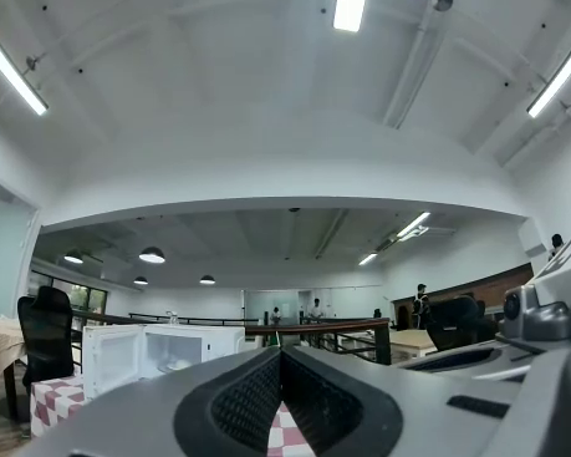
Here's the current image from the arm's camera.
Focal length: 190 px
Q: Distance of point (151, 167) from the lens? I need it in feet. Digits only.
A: 6.6
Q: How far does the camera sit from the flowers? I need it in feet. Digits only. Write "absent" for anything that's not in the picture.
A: absent
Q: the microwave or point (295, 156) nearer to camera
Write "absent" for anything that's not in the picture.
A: microwave
